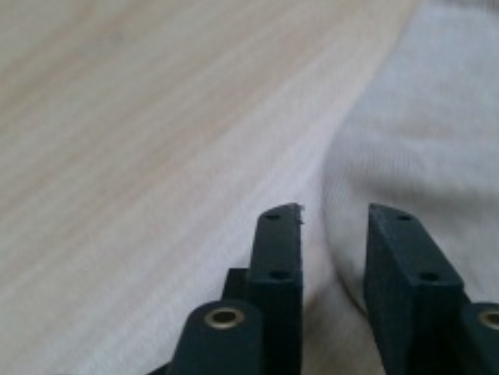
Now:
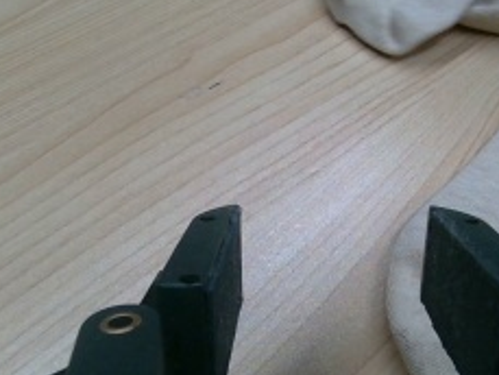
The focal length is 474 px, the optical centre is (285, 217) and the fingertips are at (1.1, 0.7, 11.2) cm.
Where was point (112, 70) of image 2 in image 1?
[6, 33]
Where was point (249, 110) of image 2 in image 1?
[153, 59]
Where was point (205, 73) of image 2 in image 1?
[108, 22]
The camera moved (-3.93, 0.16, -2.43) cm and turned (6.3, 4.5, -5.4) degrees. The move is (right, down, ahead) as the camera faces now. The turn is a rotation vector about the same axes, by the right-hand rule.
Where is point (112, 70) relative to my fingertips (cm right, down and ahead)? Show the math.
Match in image 1: (6, 33)
Lens distortion: small
With the camera's turn undone = (6, 33) rotated by (-6.3, -4.5, 5.4) degrees = (-17, 56)
Shift in x = -17 - 112 = -129 px
Pixels from centre = -17 - 285 = -302 px
Depth = (focal length * move right - pixels from centre * move ahead) / shift = (474 * (-3.93) - (-302) * (-2.43)) / (-129) = (-1862.82 - 733.86) / (-129) = -2596.68 / (-129) = 20.1 cm
Right of the camera = (x - centre x) * depth / focal length = (112 - 285) * 20.1 / 474 = -7.3 cm
Down from the camera = (y - centre y) * depth / focal length = (70 - 217) * 20.1 / 474 = -6.2 cm
Offset = (right, down, depth) - fingertips = (-7.3, -6.2, 20.1) - (1.1, 0.7, 11.2) = (-8.4, -6.9, 8.9) cm
Between the fingers? no
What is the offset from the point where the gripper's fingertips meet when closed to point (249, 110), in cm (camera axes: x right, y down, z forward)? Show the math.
Match in image 1: (153, 59)
Lens distortion: small
With the camera's turn undone = (153, 59) rotated by (-6.3, -4.5, 5.4) degrees = (130, 99)
Shift in x = 130 - 249 = -119 px
Pixels from centre = 130 - 285 = -155 px
Depth = (focal length * move right - pixels from centre * move ahead) / shift = (474 * (-3.93) - (-155) * (-2.43)) / (-119) = (-1862.82 - 376.65) / (-119) = -2239.47 / (-119) = 18.8 cm
Right of the camera = (x - centre x) * depth / focal length = (249 - 285) * 18.8 / 474 = -1.4 cm
Down from the camera = (y - centre y) * depth / focal length = (110 - 217) * 18.8 / 474 = -4.2 cm
Offset = (right, down, depth) - fingertips = (-1.4, -4.2, 18.8) - (1.1, 0.7, 11.2) = (-2.5, -4.9, 7.6) cm
Between the fingers? no
